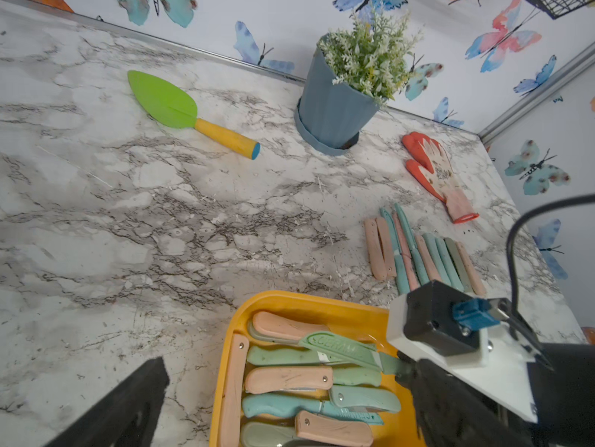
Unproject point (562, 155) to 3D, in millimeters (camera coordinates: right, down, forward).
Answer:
(646, -157, 654)

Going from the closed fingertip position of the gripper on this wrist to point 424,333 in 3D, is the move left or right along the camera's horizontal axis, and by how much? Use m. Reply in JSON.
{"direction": "right", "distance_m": 0.072}

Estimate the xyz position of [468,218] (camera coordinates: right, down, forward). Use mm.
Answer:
(360, -9, 554)

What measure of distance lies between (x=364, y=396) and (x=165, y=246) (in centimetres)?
27.9

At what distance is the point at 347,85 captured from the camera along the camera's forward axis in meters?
0.357

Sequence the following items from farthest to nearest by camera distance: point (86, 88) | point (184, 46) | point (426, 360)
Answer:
point (184, 46) → point (86, 88) → point (426, 360)

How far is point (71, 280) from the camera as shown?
238 millimetres

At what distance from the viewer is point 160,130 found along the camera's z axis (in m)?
0.349

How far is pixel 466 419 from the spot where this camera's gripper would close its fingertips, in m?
0.056

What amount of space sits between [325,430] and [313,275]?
0.163 meters

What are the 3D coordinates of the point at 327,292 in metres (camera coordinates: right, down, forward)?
(0.041, 0.091, 0.353)

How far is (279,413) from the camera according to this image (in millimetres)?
251

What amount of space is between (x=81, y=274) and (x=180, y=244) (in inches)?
3.87

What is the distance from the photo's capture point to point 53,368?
20.8 cm

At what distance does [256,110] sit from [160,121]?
0.164 meters

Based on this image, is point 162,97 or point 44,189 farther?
point 162,97

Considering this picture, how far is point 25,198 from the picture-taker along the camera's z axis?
249 mm

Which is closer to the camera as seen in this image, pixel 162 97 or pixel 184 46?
pixel 162 97

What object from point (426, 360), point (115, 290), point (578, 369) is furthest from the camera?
point (115, 290)

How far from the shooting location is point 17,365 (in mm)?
199

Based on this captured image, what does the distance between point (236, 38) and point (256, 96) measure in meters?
0.124

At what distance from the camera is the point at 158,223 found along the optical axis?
296 mm

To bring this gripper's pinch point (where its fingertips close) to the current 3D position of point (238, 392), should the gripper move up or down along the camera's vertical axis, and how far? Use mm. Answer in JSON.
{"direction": "down", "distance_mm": 100}

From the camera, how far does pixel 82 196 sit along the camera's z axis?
10.74 inches

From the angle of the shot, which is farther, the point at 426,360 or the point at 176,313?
the point at 176,313

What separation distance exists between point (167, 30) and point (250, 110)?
0.675ft

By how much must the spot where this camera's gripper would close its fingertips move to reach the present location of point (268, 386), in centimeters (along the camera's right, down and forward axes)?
(-2.5, 10.5, 16.0)
